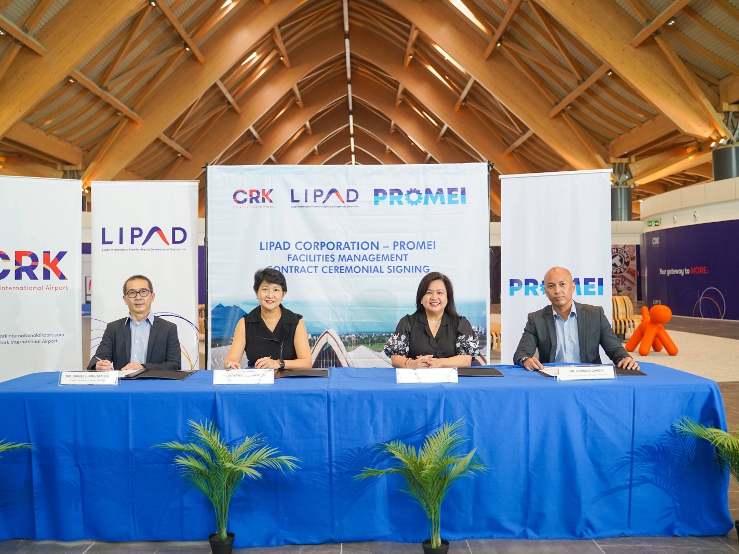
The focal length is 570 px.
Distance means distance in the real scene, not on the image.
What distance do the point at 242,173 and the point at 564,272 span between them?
7.65 ft

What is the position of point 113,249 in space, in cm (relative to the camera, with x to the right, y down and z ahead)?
(-183, -20, 402)

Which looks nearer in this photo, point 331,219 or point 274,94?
point 331,219

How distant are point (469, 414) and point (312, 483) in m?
0.66

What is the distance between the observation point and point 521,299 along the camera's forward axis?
413 centimetres

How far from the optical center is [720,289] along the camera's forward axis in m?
12.3

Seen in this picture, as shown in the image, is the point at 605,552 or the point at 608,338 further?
the point at 608,338

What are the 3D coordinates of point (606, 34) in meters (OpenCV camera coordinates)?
(3.89, -3.99, 9.43)

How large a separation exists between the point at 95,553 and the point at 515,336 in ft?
9.71

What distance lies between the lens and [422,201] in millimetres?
4070

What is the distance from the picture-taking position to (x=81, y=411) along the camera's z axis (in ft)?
7.09

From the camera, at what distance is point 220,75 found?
39.9ft

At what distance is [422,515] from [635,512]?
83 centimetres

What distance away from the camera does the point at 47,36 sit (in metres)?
8.35

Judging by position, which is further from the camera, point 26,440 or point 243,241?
point 243,241

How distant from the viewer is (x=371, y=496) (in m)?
2.20

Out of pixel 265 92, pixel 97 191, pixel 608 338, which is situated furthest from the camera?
pixel 265 92

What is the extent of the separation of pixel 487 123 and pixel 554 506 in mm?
14735

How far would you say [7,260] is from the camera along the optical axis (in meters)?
3.82

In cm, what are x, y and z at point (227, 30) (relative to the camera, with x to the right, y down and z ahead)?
(-305, -527, 1209)

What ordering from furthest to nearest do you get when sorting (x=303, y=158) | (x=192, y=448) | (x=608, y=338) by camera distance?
(x=303, y=158) → (x=608, y=338) → (x=192, y=448)

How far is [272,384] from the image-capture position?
2.28 m

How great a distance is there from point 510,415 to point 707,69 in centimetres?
1043
